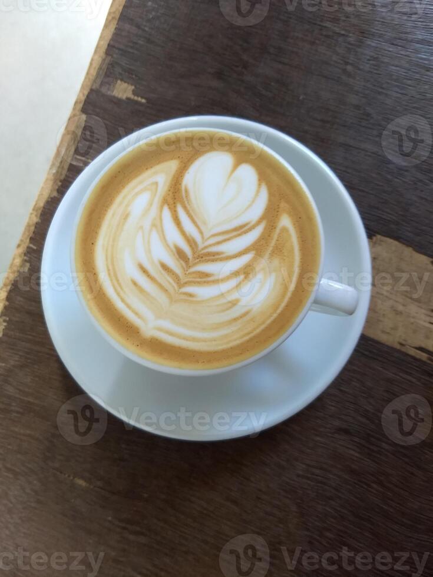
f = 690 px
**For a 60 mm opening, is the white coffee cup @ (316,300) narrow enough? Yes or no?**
No.

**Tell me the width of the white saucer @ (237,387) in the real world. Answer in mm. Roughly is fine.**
154 mm.

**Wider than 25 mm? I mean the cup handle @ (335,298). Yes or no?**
No.

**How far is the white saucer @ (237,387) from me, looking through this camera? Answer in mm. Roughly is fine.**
328 mm.

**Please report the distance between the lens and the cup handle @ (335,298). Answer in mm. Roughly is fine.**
298 mm.

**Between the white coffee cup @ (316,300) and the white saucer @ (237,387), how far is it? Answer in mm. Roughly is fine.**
60 mm.

